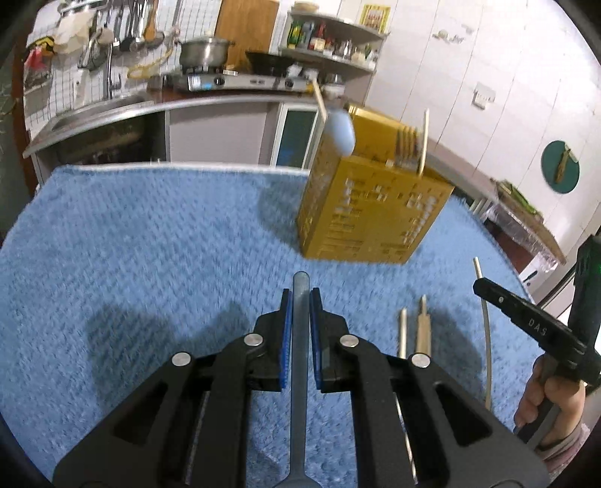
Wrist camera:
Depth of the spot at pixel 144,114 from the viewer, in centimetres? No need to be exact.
Roughly 68 cm from the viewpoint.

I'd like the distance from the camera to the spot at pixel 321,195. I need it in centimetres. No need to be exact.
The depth is 23 cm.

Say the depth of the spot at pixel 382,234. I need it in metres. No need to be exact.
About 0.26 m from the camera.

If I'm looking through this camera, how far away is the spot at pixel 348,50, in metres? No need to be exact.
1.21 m or so.

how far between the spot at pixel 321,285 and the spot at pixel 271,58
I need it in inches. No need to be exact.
Somewhere around 50 in.

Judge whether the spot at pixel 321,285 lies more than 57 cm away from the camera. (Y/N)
N

